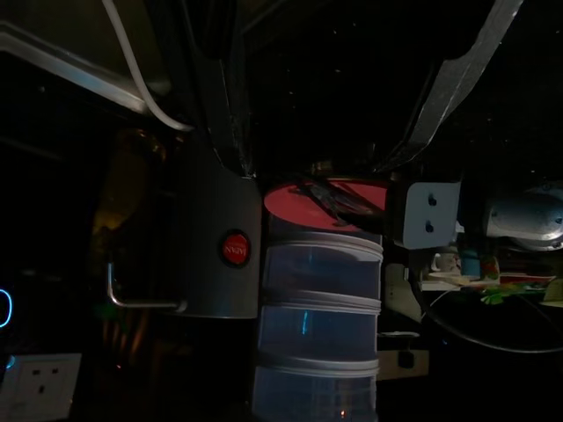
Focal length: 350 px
Query: How far from the camera would you say point (x=171, y=310) is, in centimetres? Leave out the unit.
Result: 38.3
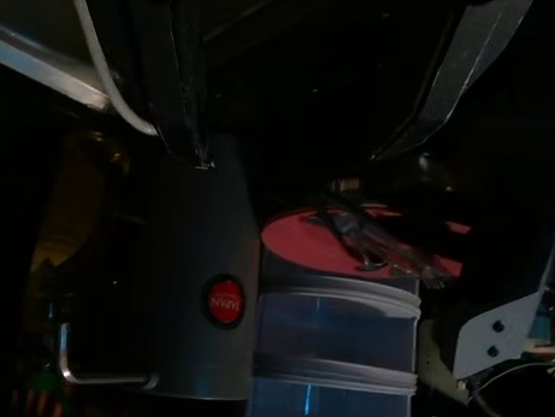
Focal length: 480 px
Query: How far from the camera would you say point (x=77, y=92) is, in centimetres? Leave out the unit.
Result: 44.9
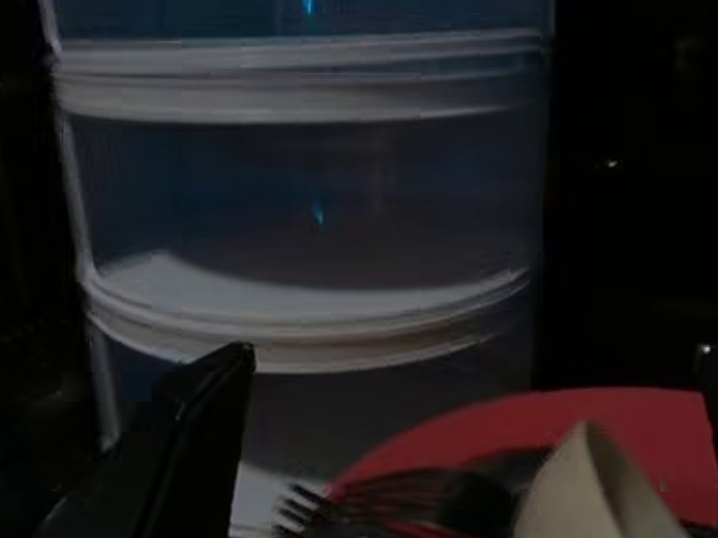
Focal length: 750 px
Query: How far from the camera would you say point (x=135, y=453) is, in centimetres? Leave out the unit.
Result: 7.7
